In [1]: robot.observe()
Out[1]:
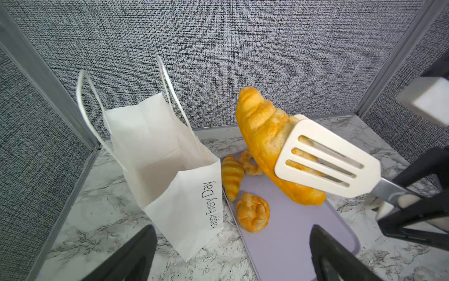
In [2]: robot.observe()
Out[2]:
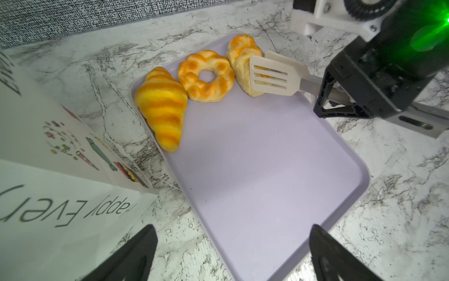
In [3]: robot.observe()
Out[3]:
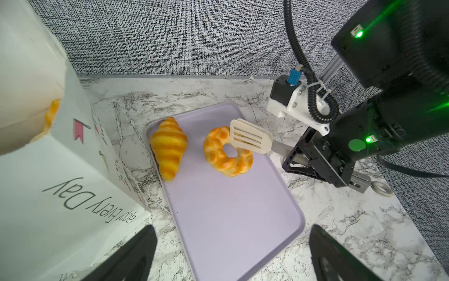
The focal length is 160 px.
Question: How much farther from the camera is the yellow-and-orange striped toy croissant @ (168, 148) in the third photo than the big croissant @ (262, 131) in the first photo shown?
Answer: 19.1 centimetres

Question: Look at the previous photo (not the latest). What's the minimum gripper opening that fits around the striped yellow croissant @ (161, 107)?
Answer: 7.4 centimetres

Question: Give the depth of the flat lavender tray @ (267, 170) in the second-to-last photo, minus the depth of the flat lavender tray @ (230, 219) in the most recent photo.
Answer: -8.3 centimetres

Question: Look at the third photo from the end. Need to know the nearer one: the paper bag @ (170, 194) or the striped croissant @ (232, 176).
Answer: The paper bag

